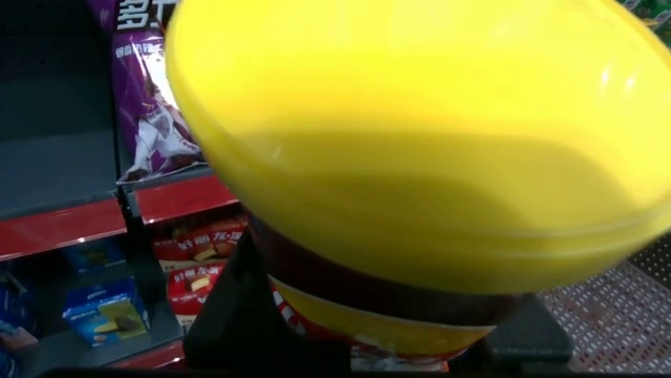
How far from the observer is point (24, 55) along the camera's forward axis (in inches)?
19.79

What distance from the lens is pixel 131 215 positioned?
1.315 feet

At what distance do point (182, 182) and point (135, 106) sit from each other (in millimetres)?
97

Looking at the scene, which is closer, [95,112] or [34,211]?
[34,211]

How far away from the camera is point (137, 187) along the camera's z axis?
1.290 ft

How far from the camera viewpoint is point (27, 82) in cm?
50.0

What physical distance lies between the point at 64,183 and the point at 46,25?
0.266 meters

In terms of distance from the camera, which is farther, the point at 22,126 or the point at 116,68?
the point at 22,126

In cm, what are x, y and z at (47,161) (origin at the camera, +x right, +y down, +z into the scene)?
(-34.1, -2.9, 40.9)

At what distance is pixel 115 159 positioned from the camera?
42.5 cm

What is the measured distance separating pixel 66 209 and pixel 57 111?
18.1cm

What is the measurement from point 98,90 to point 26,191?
0.643ft

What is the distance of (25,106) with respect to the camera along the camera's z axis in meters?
0.468

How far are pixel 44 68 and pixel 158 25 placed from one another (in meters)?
0.298

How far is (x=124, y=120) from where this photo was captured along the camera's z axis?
378 millimetres

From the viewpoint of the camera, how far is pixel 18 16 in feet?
1.544

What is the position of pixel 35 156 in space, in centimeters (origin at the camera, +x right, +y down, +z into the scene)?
(-35.7, -3.4, 41.1)

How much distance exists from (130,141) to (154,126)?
3.5 centimetres

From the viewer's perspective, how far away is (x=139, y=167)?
383 millimetres

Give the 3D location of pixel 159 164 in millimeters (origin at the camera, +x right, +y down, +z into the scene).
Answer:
(-197, -25, 391)

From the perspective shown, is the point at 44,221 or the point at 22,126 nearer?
the point at 44,221
